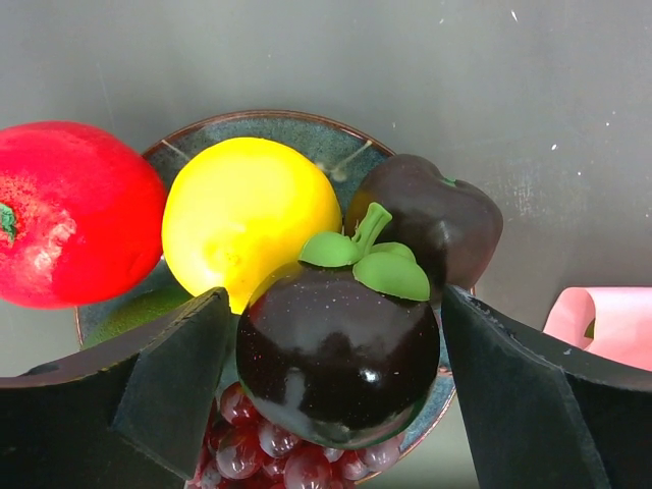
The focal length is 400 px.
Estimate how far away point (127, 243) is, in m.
0.156
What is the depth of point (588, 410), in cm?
6.3
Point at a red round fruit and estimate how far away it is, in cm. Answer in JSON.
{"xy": [83, 199], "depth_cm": 14.1}
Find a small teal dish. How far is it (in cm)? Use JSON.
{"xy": [342, 152], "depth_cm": 19.6}
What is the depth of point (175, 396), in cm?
10.1
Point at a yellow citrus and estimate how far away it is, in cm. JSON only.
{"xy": [250, 199], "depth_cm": 14.6}
